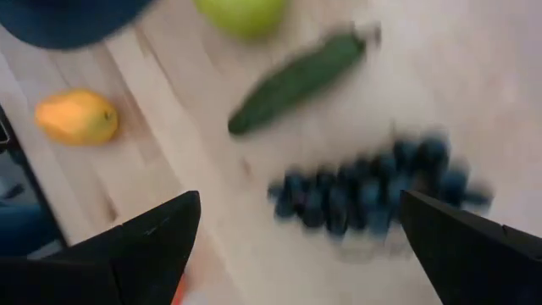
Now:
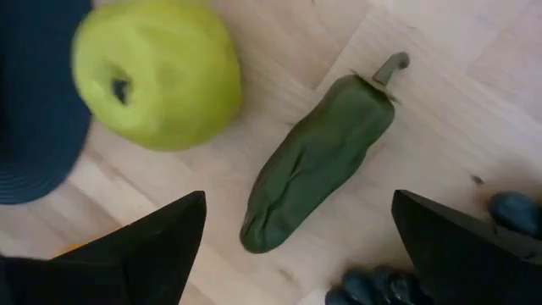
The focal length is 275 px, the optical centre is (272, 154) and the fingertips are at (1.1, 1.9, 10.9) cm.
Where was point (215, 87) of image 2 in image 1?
out of view
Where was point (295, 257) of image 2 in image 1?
[259, 155]
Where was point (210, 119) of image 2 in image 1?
[257, 20]
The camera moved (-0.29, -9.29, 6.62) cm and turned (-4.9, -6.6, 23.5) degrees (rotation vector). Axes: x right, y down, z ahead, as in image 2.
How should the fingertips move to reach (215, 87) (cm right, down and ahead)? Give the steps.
In image 1: out of view, so can't triangulate
Depth by eye ≈ 11.7 cm
Right of the camera = (x − centre x) × depth ÷ focal length = (215 − 272) × 11.7 ÷ 275 = -2.4 cm
Down from the camera = (y − centre y) × depth ÷ focal length = (87 − 154) × 11.7 ÷ 275 = -2.9 cm
Offset = (right, down, depth) − fingertips = (-2.4, -2.9, 11.7) − (1.1, 1.9, 10.9) = (-3.5, -4.8, 0.8) cm
Between the fingers? no
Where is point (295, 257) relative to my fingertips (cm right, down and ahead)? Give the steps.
In image 1: (259, 155)
Lens distortion: small
With the camera's turn undone = (259, 155) rotated by (4.9, 6.6, -23.5) degrees = (287, 131)
Parallax in y = 131 − 257 = -126 px
Pixels from centre = 131 − 154 = -23 px
Depth = (focal length × move down − pixels from centre × move ahead) ÷ parallax = (275 × (-9.29) − (-23) × 6.62) ÷ (-126) = (-2554.75 − (-152.26)) ÷ (-126) = -2402.49 ÷ (-126) = 19.1 cm
Right of the camera = (x − centre x) × depth ÷ focal length = (295 − 272) × 19.1 ÷ 275 = 1.6 cm
Down from the camera = (y − centre y) × depth ÷ focal length = (257 − 154) × 19.1 ÷ 275 = 7.2 cm
Offset = (right, down, depth) − fingertips = (1.6, 7.2, 19.1) − (1.1, 1.9, 10.9) = (0.5, 5.3, 8.2) cm
Between the fingers? no
